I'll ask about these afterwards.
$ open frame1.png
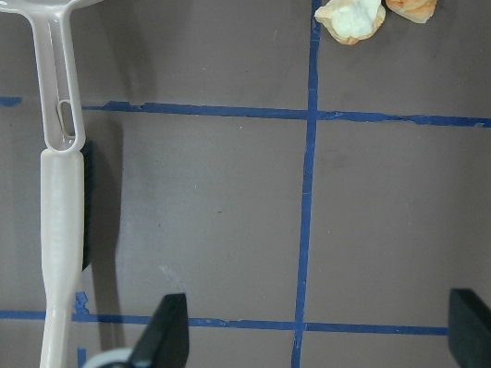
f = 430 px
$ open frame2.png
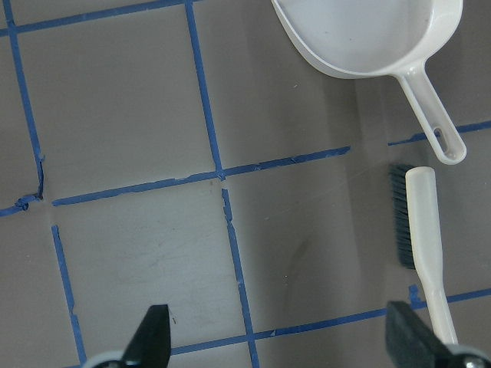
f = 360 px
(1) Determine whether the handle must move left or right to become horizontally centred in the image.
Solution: Left
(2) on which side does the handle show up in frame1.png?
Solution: Left
